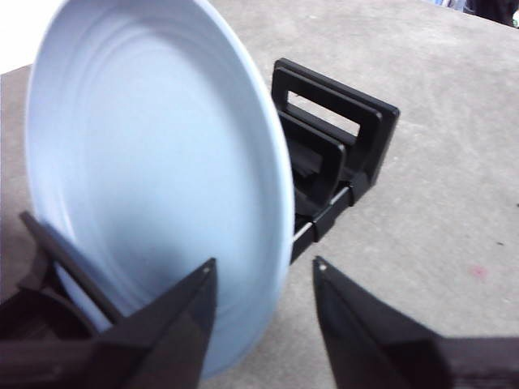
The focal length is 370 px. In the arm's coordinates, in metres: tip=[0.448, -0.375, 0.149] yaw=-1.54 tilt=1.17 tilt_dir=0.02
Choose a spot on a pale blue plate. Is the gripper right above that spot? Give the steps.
Pale blue plate: pixel (163, 162)
Spot straight below the gripper: (265, 278)
Error right in the image ≈ -0.050 m
Error up in the image ≈ 0.067 m
Image right, in the arm's axes = (cos(yaw), sin(yaw)) = (cos(-1.54), sin(-1.54)) = (0.031, -1.000)
Image up, in the arm's axes = (-sin(yaw), cos(yaw)) = (1.000, 0.031)
Move = error right × image right + error up × image up = -0.050 × (0.031, -1.000) + 0.067 × (1.000, 0.031) = (0.065, 0.052) m
New position = tip + move = (0.448, -0.375) + (0.065, 0.052) = (0.513, -0.323) m
Length of the move = √(0.065² + 0.052²) = 0.083 m
Lined up (within 0.02 m)? 0.083 ≥ 0.02, so no
